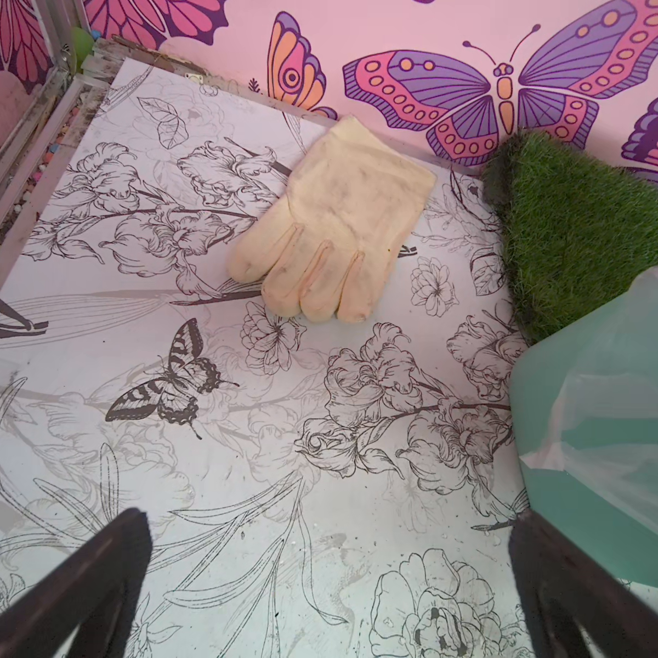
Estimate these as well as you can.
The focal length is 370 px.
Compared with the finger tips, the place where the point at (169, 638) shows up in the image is lower.
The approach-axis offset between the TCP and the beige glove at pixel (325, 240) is 29.2 cm.
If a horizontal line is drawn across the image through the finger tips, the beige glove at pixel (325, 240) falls above it.
